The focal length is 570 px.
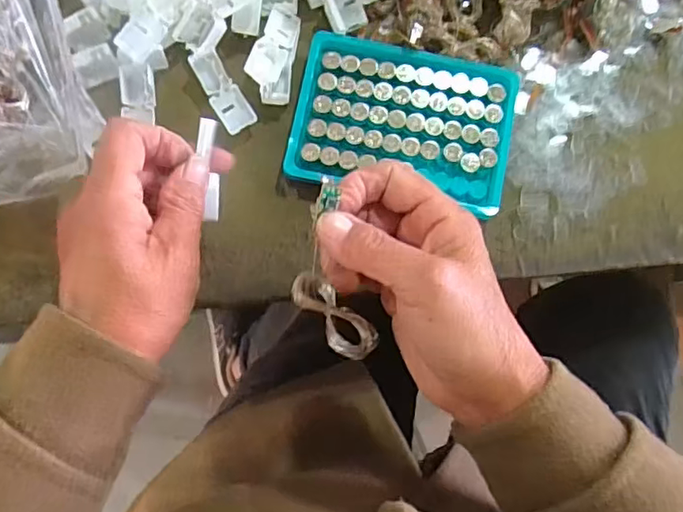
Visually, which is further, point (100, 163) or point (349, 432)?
point (349, 432)

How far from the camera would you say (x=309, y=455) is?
0.40m

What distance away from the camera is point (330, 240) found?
0.851 feet

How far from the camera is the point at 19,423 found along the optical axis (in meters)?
0.23

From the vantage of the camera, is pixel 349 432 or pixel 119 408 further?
pixel 349 432

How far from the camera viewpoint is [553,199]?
0.35 meters

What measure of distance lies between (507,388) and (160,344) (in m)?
0.16

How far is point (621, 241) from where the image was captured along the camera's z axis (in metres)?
0.35

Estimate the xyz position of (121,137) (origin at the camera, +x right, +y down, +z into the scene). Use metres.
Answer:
(-0.102, -0.055, 0.264)

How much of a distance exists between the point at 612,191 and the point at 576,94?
0.213 ft

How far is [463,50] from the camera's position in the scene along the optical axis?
0.35m

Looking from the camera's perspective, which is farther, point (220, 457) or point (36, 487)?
point (220, 457)

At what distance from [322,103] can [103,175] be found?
0.452 ft

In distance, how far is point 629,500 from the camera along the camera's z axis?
23.8 cm

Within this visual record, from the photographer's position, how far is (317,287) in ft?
0.98

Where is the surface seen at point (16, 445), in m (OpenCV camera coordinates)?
(-0.129, 0.075, 0.226)

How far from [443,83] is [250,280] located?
0.545 ft

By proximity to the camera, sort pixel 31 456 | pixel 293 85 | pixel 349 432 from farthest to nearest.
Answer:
pixel 349 432 > pixel 293 85 > pixel 31 456

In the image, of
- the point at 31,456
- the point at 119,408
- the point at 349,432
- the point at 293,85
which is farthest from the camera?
the point at 349,432

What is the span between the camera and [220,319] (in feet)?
2.66

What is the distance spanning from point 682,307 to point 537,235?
0.65m

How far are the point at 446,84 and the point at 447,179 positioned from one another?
0.06 m

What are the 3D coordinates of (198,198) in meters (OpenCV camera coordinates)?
(-0.072, -0.029, 0.287)
